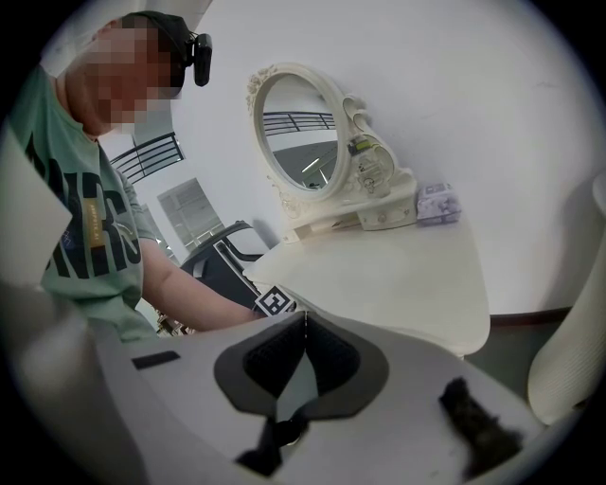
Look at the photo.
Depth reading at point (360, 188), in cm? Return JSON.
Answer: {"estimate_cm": 49.3}
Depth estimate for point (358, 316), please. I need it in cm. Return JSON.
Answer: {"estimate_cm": 21.0}
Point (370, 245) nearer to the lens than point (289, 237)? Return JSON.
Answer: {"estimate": true}
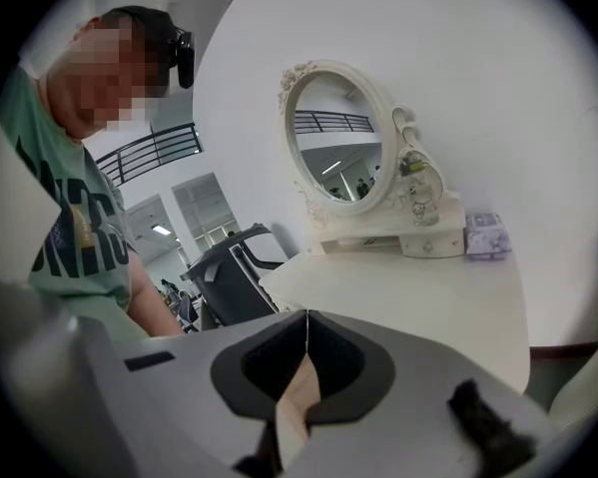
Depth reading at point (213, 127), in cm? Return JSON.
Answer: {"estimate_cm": 149.7}
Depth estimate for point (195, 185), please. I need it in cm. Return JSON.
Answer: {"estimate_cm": 247.7}
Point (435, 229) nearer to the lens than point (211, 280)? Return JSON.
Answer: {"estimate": true}
